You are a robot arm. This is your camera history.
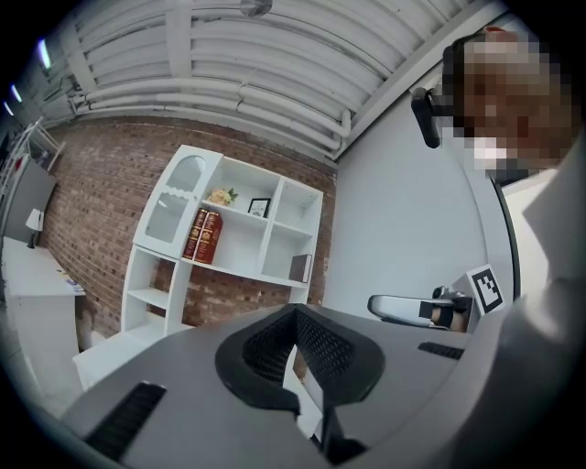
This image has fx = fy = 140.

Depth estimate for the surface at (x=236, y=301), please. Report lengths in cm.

88.0

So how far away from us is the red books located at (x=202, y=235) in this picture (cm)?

63.1

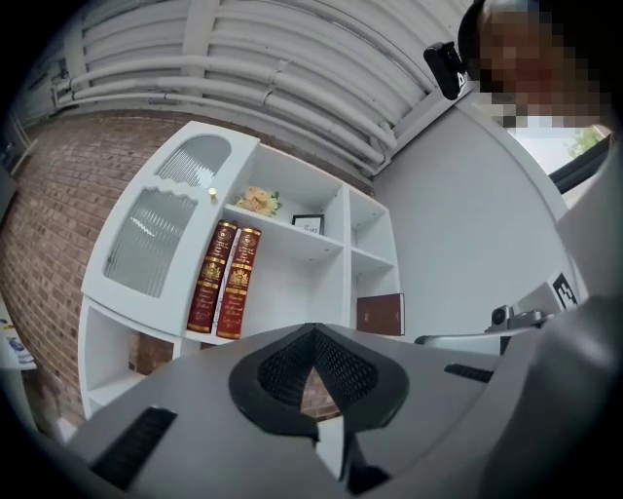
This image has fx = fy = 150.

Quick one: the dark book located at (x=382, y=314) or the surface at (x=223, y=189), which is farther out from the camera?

dark book located at (x=382, y=314)

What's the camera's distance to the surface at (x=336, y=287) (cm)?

46.9

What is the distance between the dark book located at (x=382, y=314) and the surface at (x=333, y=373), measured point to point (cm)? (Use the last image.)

56.7

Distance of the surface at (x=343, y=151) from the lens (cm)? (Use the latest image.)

104.0

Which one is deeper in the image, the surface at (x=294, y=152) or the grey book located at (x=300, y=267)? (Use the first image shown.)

surface at (x=294, y=152)

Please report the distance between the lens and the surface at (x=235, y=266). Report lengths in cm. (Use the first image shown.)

85.2

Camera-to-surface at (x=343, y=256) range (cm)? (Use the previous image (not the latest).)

106.8

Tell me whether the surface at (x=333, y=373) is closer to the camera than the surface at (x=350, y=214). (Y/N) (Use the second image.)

Y.

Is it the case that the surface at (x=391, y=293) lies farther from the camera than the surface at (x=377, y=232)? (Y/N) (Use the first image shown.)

N.

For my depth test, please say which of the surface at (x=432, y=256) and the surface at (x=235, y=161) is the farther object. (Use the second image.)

surface at (x=432, y=256)

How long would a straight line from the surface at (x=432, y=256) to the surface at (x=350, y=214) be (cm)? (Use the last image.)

57.3

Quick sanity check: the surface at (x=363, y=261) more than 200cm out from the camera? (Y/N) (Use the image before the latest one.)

N.

